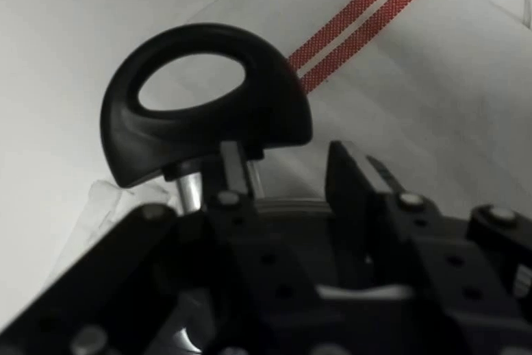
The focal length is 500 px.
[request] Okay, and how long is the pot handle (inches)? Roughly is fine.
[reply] Somewhere around 3 inches.
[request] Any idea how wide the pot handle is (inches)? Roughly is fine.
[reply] Approximately 2 inches.
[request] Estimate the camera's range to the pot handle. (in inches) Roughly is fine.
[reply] About 7 inches.
